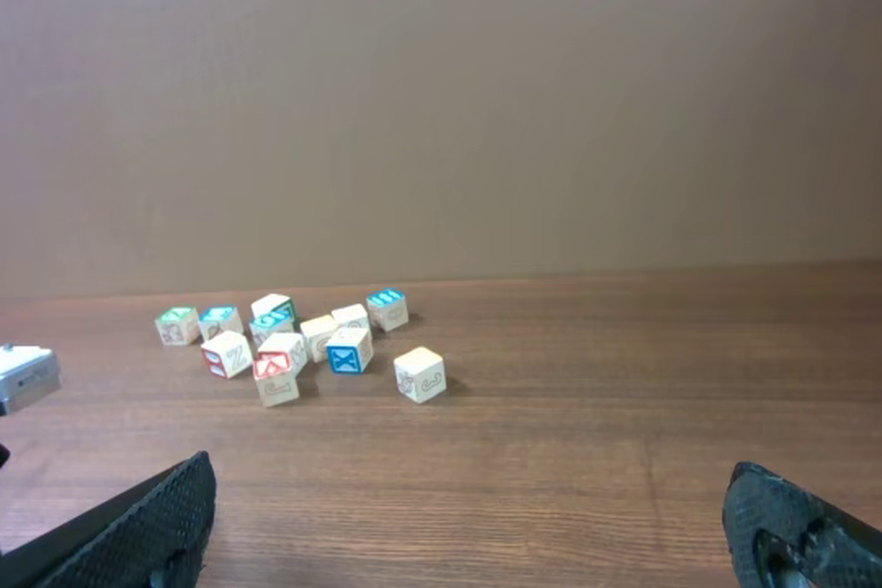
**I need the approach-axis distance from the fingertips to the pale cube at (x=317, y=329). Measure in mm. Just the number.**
355

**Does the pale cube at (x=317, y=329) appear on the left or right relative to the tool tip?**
left

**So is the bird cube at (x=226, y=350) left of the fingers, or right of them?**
left

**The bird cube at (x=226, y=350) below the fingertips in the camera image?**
no

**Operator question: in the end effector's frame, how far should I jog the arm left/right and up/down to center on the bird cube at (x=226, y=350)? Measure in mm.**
left 221, down 173

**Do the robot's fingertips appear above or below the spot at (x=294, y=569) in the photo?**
above

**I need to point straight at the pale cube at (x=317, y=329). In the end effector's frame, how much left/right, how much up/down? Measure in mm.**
left 143, down 162

